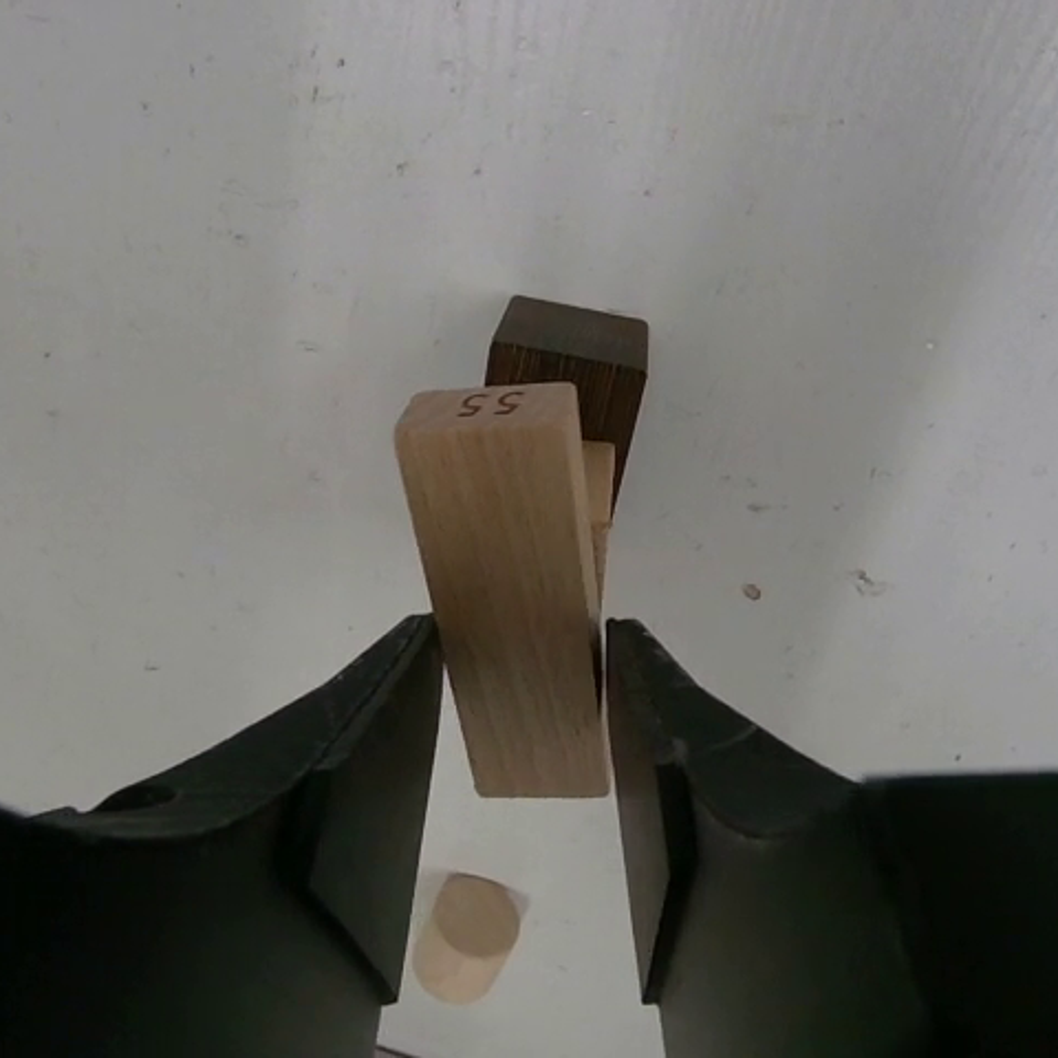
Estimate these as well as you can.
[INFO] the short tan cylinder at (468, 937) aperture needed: 1.1in
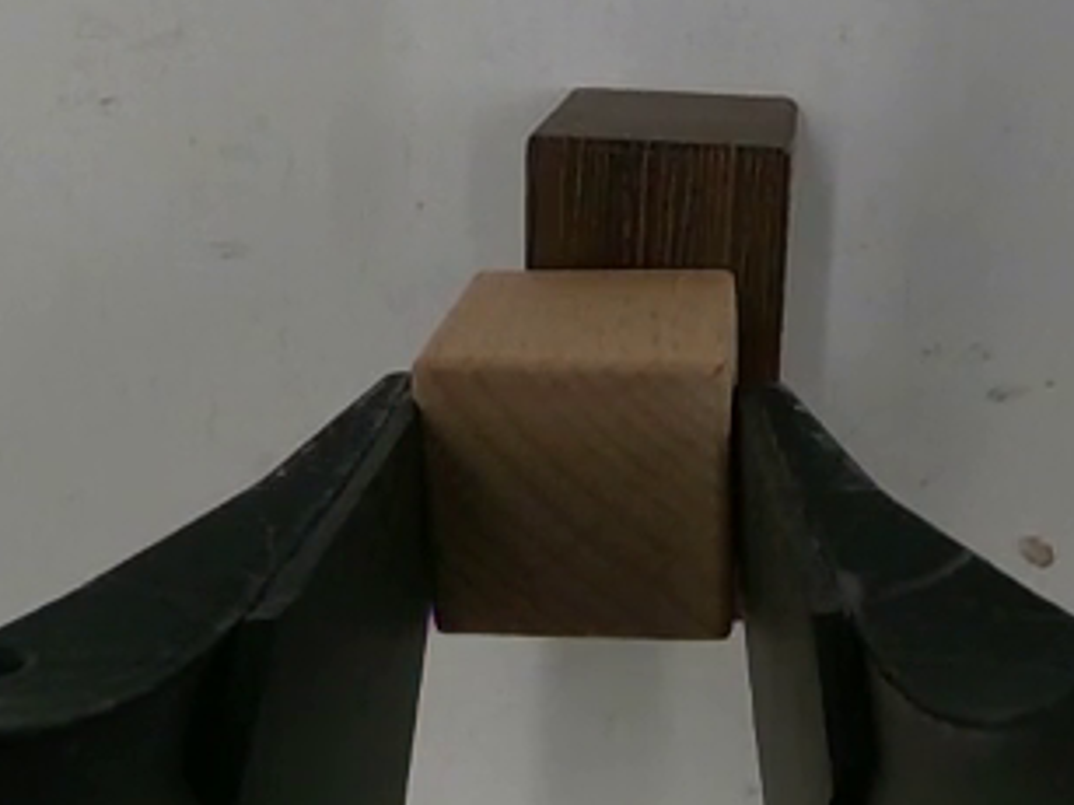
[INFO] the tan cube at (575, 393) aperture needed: 1.1in
